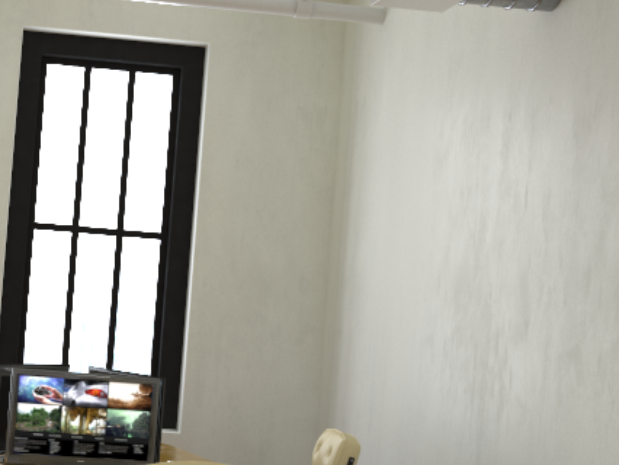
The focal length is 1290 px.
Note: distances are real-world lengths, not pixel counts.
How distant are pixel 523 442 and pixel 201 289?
4.18m

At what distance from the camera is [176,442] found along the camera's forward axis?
1081 centimetres

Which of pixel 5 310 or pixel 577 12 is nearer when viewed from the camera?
pixel 577 12

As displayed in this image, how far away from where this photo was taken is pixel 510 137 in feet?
25.8

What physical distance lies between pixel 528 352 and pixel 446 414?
1.18 m

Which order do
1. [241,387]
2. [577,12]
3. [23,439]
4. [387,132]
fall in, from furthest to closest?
[241,387], [387,132], [577,12], [23,439]

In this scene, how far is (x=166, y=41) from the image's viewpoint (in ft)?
36.2

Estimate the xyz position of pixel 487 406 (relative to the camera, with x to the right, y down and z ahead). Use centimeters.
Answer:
(100, 101, 783)

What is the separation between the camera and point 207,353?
35.8 feet

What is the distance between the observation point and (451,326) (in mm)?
8474

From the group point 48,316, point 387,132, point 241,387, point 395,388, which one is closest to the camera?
point 395,388

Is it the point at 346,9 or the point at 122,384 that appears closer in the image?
the point at 122,384

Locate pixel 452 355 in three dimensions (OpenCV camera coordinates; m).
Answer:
(0.87, 0.77, 8.41)

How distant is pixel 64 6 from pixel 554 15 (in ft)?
15.5

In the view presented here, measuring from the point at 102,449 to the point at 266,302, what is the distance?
14.5 ft

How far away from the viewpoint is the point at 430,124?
9.16 m

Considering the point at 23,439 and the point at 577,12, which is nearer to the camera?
the point at 23,439

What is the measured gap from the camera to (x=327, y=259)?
11.2 m

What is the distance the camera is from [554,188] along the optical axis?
7270 millimetres

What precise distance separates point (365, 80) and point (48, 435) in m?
4.97

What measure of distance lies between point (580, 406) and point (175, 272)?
4.97m

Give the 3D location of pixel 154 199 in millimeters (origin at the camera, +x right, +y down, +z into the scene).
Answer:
(-2279, -486, 19061)

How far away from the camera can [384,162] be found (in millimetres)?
10042
